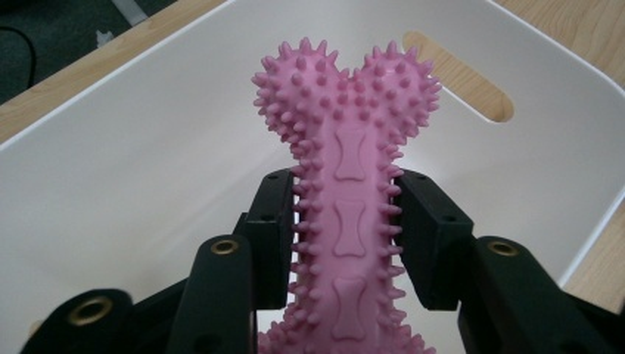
Tell me the distance between the camera and the dog bone at (347, 205). [cm] Round it. 8
Tell me the distance between the camera and the white rectangular plastic tub at (148, 170). [cm] Round it. 20
Tell me the distance between the camera and the spot at pixel (205, 161). [cm] Round it. 23
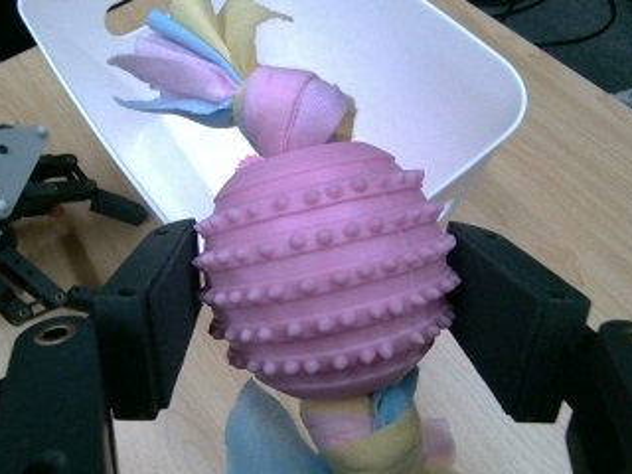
Tell me the distance between the camera and the spot at pixel (500, 168). [cm] Round it. 37
Tell me the distance between the camera and the pink knobbed ball toy at (322, 267). [cm] Round it. 8
Tell me the distance between the camera and the spot at pixel (522, 399). [cm] Round it. 8
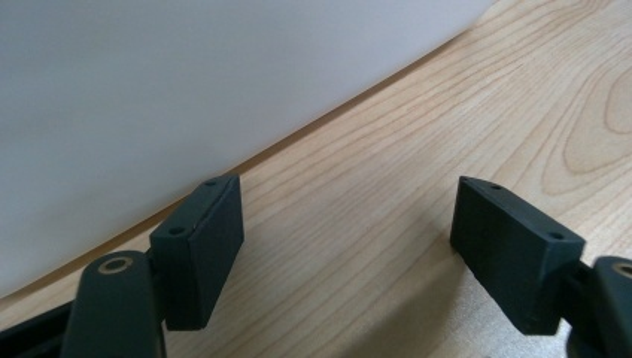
Tell me the distance between the camera and the light wooden tabletop at (416, 140). [cm] Round it. 13
Tell me the distance between the camera and the bin at (185, 82). [cm] Round it. 7
Tell me the distance between the camera and the spot at pixel (480, 32). [cm] Round it. 16
